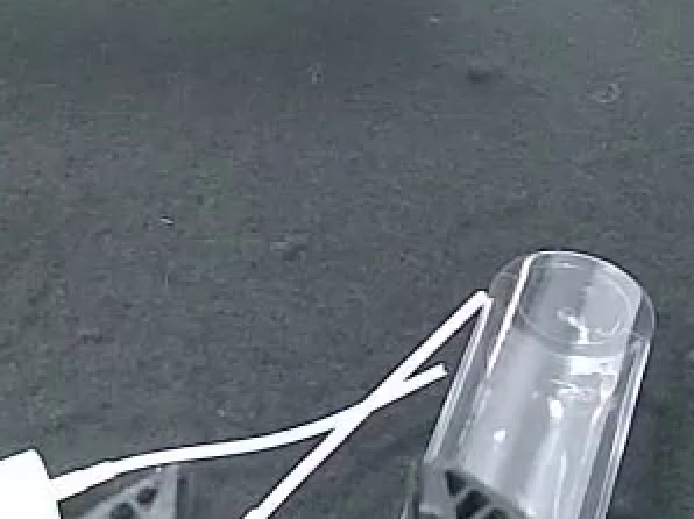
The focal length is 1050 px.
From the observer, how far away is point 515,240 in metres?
0.33

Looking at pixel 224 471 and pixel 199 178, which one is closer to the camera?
pixel 224 471

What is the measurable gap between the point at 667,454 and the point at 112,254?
0.18m

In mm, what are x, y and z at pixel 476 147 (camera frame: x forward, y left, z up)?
(356, -43, 37)

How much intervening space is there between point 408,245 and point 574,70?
9.8cm

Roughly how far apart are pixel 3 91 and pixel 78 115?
0.03 meters

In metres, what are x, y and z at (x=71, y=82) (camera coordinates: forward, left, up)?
(0.390, 0.102, 0.065)

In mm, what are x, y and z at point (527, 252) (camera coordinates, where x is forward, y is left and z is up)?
(326, -55, 2)

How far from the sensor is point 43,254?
335mm

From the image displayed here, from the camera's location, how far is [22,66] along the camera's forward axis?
0.40 meters

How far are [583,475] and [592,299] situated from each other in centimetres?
5.0

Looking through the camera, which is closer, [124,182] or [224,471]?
[224,471]

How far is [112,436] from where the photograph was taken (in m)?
0.29

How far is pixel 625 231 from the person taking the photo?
0.33 metres

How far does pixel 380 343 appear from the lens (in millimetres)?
306

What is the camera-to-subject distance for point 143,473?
281 millimetres

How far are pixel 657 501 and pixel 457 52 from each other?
184 mm

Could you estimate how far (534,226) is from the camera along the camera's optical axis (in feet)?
1.09

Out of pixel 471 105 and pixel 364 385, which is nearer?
pixel 364 385

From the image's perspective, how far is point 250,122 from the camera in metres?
0.37

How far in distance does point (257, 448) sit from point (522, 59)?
18.0 centimetres
